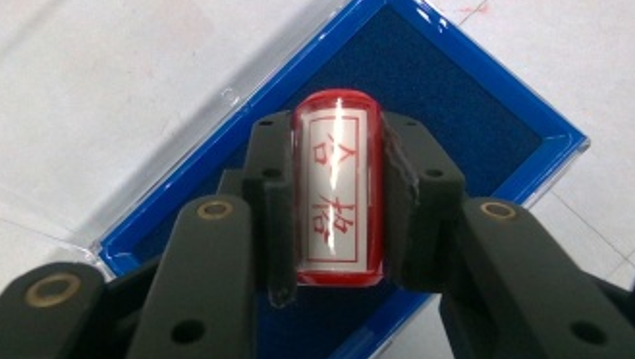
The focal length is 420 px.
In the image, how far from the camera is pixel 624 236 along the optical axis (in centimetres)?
13.6

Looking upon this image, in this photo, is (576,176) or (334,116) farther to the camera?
(576,176)

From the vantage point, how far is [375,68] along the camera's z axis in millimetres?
137

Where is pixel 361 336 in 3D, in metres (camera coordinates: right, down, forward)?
(0.013, 0.046, 0.123)

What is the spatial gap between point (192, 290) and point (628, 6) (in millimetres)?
171

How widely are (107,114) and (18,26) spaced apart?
5.6 centimetres

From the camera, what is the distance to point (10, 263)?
15.0 cm

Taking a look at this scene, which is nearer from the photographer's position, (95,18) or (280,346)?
(280,346)

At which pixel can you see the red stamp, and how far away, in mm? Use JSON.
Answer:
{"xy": [336, 190], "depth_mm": 102}

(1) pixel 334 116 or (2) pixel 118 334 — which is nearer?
(2) pixel 118 334

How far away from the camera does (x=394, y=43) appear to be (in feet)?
0.449

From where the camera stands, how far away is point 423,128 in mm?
105

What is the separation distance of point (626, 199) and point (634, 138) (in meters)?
0.021

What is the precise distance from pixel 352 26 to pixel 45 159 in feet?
0.403

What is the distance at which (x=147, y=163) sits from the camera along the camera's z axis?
0.152 metres

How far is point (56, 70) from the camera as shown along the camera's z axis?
0.525 ft

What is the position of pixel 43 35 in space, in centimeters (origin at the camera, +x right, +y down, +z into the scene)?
(-10.9, -5.7, 16.3)

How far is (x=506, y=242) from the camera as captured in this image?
0.234ft
